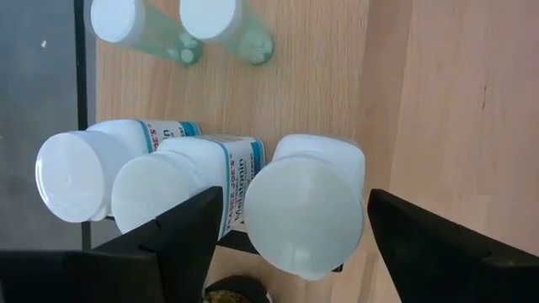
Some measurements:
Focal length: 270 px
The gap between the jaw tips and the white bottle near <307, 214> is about 0.022m.
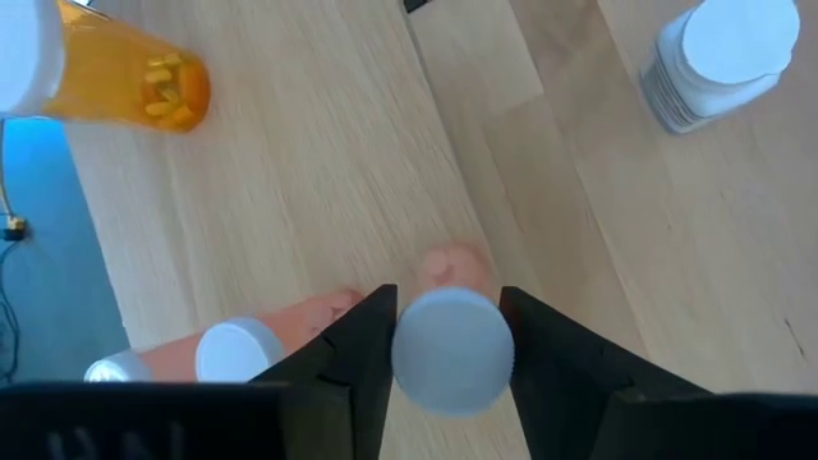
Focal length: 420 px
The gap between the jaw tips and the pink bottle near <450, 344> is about 0.020m.
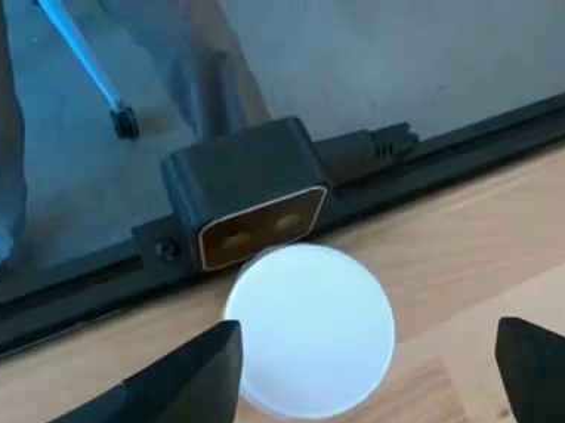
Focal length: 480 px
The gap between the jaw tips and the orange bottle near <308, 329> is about 0.024m.
